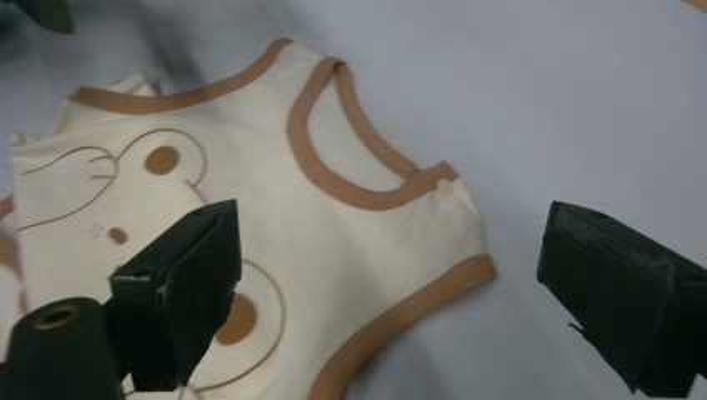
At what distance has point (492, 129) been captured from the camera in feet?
0.724

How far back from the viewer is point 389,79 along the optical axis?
0.248m

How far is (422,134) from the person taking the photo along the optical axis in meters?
0.223

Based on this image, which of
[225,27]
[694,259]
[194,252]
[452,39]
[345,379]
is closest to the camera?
[194,252]

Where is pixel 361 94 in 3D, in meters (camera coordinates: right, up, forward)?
(0.006, 0.072, 0.244)

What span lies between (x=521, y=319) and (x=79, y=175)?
25.8 cm

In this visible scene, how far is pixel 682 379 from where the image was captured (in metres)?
0.063

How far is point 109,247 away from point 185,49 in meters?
0.172

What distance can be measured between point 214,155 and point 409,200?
124 mm

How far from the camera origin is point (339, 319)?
0.564 feet

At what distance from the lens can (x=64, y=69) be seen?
284 mm

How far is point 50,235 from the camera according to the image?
0.197 m

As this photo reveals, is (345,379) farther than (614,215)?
No

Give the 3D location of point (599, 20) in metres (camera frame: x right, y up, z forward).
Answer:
(0.180, 0.131, 0.261)

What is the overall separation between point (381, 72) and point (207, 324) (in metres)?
0.216

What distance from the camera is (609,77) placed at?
234 millimetres

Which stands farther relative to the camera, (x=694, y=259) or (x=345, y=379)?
(x=694, y=259)

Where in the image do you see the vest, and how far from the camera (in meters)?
(250, 167), 0.221 meters
